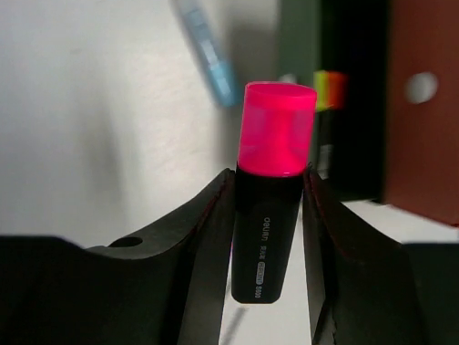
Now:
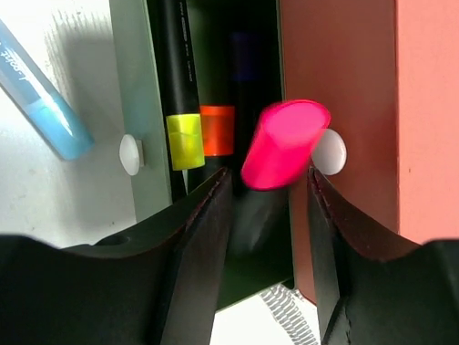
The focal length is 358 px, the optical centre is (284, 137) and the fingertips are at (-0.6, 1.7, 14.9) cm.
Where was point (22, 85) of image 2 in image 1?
[208, 52]
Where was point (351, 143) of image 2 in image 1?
[440, 78]
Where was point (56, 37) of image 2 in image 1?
[230, 25]
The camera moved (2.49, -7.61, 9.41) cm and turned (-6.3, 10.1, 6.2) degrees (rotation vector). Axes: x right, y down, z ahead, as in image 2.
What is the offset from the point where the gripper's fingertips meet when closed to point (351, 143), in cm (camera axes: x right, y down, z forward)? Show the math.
In image 1: (440, 78)
Lens distortion: small
With the camera's turn undone = (440, 78) rotated by (6.3, -10.1, -6.2) degrees = (364, 28)
Shift in y = 28 − 143 = -115 px
Pixels from centre = 28 − 137 = -109 px
Depth = (focal length × move down − pixels from centre × move ahead) ÷ shift = (358 × (-7.61) − (-109) × 9.41) ÷ (-115) = (-2724.38 − (-1025.69)) ÷ (-115) = -1698.69 ÷ (-115) = 14.8 cm
Right of the camera = (x − centre x) × depth ÷ focal length = (351 − 284) × 14.8 ÷ 358 = 2.8 cm
Down from the camera = (y − centre y) × depth ÷ focal length = (143 − 137) × 14.8 ÷ 358 = 0.2 cm
Offset = (right, down, depth) − fingertips = (2.8, 0.2, 14.8) − (-0.6, 1.7, 14.9) = (3.4, -1.5, -0.1) cm
If I closed now, would that point be between the fingertips? maybe
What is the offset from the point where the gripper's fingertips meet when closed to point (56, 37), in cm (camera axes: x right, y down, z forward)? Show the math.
In image 1: (230, 25)
Lens distortion: small
With the camera's turn undone = (230, 25) rotated by (6.3, -10.1, -6.2) degrees = (144, -16)
Shift in x = 144 − 56 = 88 px
Pixels from centre = 144 − 284 = -140 px
Depth = (focal length × move right − pixels from centre × move ahead) ÷ shift = (358 × 2.49 − (-140) × 9.41) ÷ 88 = (891.42 − (-1317.4)) ÷ 88 = 2208.82 ÷ 88 = 25.1 cm
Right of the camera ≈ -16.2 cm
Down from the camera ≈ -7.1 cm
Offset = (right, down, depth) − fingertips = (-16.2, -7.1, 25.1) − (-0.6, 1.7, 14.9) = (-15.6, -8.8, 10.2) cm
If I closed now, would that point be between the fingertips? no
